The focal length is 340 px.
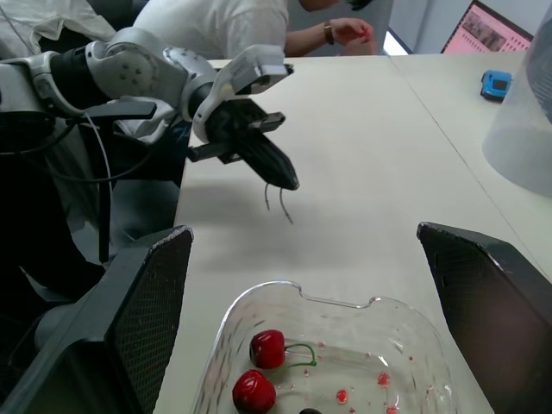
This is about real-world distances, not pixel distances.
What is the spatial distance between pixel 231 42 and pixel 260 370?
76.4 cm

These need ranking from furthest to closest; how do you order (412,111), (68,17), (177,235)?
1. (68,17)
2. (412,111)
3. (177,235)

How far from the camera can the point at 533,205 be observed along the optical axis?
1.357ft

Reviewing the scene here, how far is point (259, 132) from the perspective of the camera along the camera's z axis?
0.332m

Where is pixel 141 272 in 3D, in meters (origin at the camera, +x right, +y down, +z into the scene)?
(-0.027, 0.013, 0.067)

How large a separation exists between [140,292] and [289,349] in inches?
9.92

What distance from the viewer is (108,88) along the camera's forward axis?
33.5cm

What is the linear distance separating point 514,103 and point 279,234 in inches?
13.59

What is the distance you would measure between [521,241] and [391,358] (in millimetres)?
221

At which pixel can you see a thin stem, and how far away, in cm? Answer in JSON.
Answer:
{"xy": [285, 212], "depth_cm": 40.1}

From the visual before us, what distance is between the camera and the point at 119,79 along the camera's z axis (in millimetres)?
330

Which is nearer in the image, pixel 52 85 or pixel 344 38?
pixel 52 85

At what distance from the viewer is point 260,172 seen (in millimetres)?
334

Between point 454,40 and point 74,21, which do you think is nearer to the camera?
point 74,21

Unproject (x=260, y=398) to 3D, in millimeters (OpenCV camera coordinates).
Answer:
(-12, 142, 248)

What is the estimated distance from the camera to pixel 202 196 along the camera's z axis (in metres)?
0.423

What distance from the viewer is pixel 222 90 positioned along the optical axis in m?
0.308

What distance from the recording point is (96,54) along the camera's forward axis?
1.048 ft

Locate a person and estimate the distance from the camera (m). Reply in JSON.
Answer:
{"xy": [215, 27], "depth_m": 0.813}
